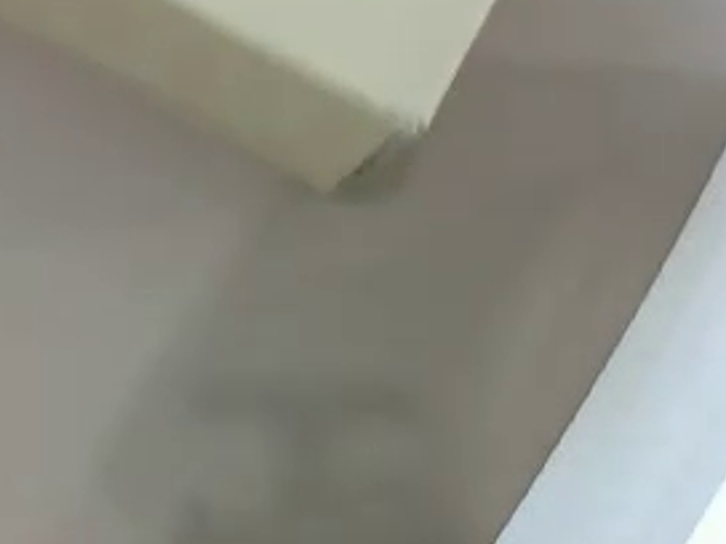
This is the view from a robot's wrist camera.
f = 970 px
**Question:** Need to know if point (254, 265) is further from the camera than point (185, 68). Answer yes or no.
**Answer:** Yes

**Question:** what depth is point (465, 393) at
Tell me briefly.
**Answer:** The depth is 0.39 meters.

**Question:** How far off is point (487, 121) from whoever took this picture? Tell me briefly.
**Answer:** Close to 0.40 meters.

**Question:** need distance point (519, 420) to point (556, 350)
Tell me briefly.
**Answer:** Close to 0.03 meters.

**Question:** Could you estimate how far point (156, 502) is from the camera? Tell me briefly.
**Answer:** It's about 0.36 meters away.

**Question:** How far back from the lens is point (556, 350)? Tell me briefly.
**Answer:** It's roughly 0.40 meters from the lens.

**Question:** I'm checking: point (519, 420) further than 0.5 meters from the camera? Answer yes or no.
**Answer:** No

